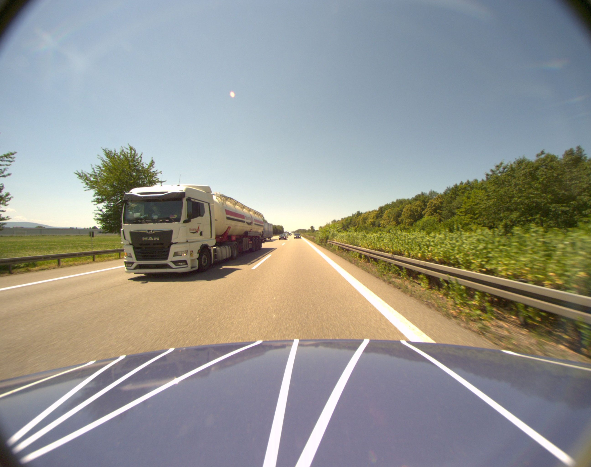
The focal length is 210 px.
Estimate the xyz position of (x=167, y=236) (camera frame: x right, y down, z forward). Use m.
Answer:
(-4.64, 0.03, 7.44)

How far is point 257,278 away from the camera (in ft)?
24.9

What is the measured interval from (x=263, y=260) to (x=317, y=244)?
15419mm

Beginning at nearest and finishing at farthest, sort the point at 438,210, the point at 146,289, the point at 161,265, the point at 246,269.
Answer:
1. the point at 146,289
2. the point at 161,265
3. the point at 246,269
4. the point at 438,210

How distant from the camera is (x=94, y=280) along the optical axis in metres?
8.29

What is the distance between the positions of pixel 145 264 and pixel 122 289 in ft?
3.46

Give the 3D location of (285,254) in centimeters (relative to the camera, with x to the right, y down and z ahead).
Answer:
(-85, 141, 1604)

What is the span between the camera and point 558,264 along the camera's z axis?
2879 mm

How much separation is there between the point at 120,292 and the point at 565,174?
43.7 m

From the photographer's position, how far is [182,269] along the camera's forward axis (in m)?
7.53

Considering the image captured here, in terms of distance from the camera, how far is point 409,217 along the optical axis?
231 ft

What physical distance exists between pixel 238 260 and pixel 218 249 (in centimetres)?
210

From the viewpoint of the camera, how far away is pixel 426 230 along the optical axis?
3992 cm

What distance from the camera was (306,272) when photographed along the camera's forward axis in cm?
861

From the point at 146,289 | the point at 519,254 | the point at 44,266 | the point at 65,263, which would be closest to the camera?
the point at 519,254

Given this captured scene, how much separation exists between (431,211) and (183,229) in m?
68.2

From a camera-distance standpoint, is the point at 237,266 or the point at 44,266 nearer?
the point at 237,266

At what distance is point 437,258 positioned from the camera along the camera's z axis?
194 inches

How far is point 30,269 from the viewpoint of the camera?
36.4 ft

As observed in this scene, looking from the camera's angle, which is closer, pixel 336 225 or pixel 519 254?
pixel 519 254

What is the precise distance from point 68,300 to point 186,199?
170 inches

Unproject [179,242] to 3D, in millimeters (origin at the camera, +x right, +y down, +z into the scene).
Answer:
(-4220, 231, 7453)
